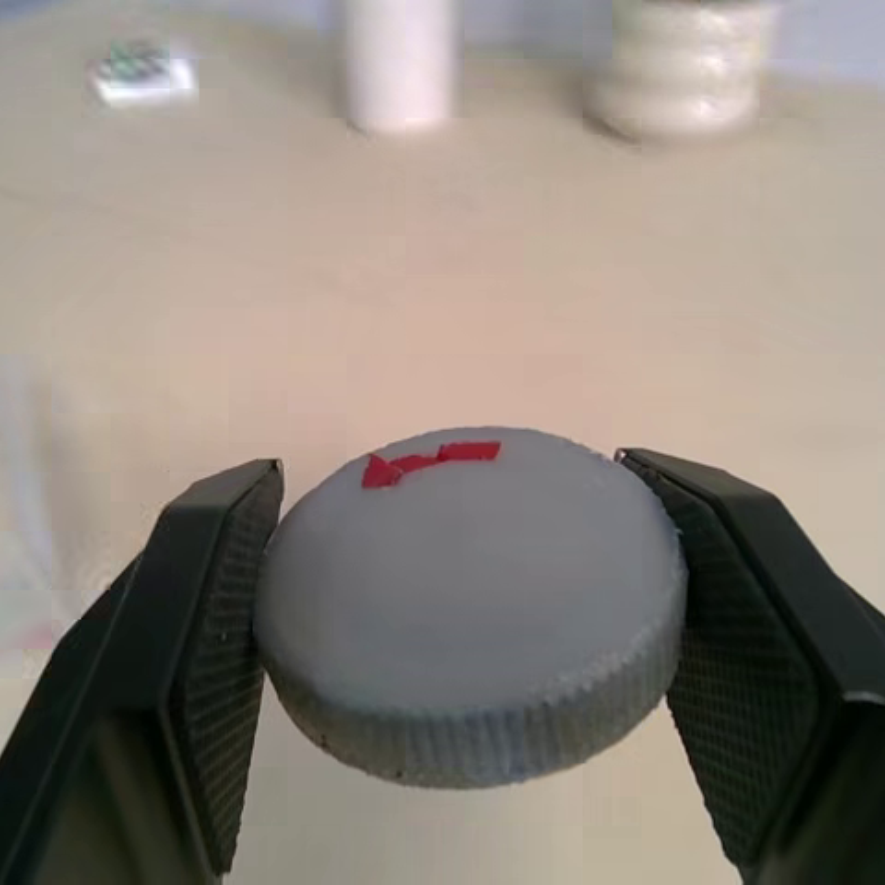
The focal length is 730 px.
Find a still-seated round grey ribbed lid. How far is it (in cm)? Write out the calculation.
Location: (469, 618)
Edge pixels: (257, 607), (683, 607)
Size in pixels = 683 − 257 = 426 px
True size ≈ 4.4 cm
Distance from the camera = focal length × true size ÷ size in pixels = 730 × 4.4 ÷ 426 = 7.5 cm
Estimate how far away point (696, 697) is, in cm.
7.7
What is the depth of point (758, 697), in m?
0.065
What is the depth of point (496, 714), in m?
0.062
